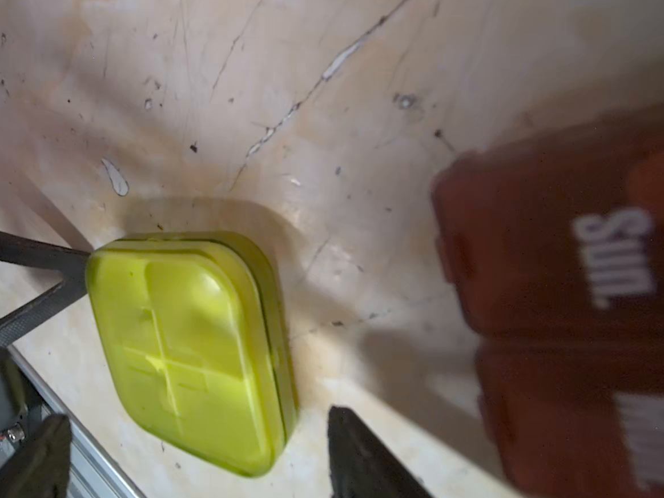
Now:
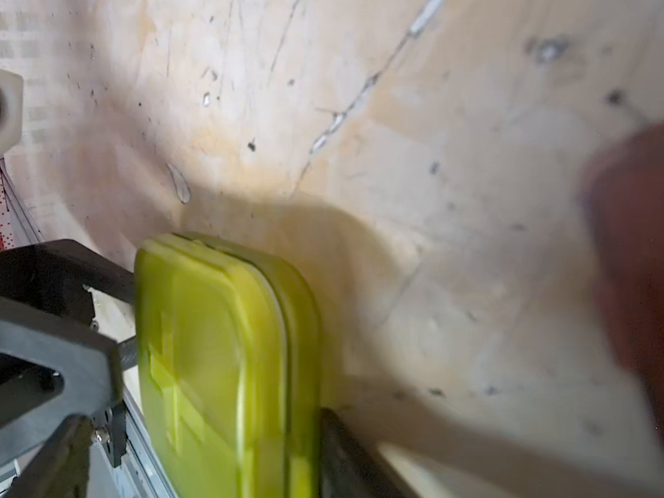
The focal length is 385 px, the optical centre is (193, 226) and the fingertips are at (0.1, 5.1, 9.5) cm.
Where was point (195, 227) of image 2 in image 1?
[134, 216]
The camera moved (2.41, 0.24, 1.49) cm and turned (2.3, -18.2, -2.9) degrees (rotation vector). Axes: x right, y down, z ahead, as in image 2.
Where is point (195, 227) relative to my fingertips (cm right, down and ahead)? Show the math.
In image 1: (134, 216)
Lens distortion: small
With the camera's turn undone = (134, 216) rotated by (-2.3, 18.2, 2.9) degrees = (257, 232)
Shift in x = 257 − 195 = 62 px
Pixels from centre = 257 − 193 = 64 px
Depth = (focal length × move right − pixels from centre × move ahead) ÷ shift = (385 × 2.41 − 64 × 1.49) ÷ 62 = (927.85 − 95.36) ÷ 62 = 832.49 ÷ 62 = 13.4 cm
Right of the camera = (x − centre x) × depth ÷ focal length = (195 − 193) × 13.4 ÷ 385 = 0.1 cm
Down from the camera = (y − centre y) × depth ÷ focal length = (227 − 226) × 13.4 ÷ 385 = 0.0 cm
Offset = (right, down, depth) − fingertips = (0.1, 0.0, 13.4) − (0.1, 5.1, 9.5) = (0.0, -5.1, 3.9) cm
Between the fingers? no
